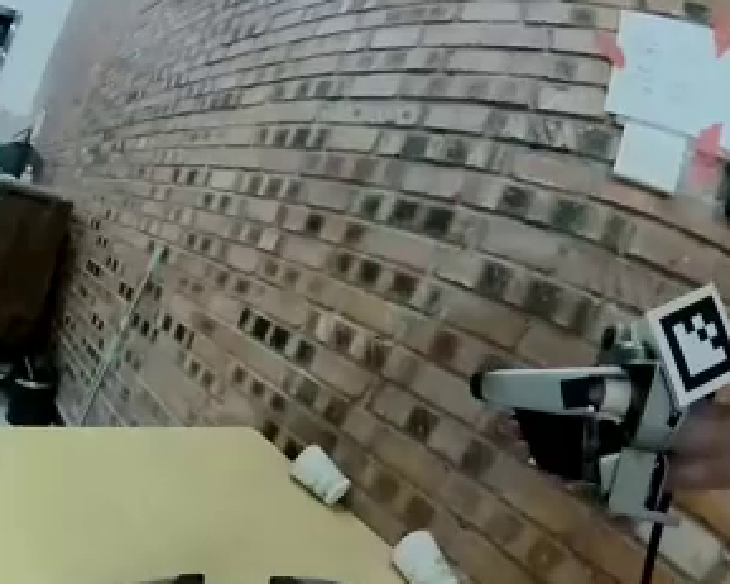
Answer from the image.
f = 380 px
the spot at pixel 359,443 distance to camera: 24.8 inches
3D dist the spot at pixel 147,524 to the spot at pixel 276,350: 18.4 inches
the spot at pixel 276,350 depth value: 30.1 inches
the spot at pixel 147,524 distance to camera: 12.8 inches
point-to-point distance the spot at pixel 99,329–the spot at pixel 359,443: 45.7 inches
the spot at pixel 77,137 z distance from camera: 75.1 inches
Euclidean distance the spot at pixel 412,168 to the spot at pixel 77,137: 88.8 inches
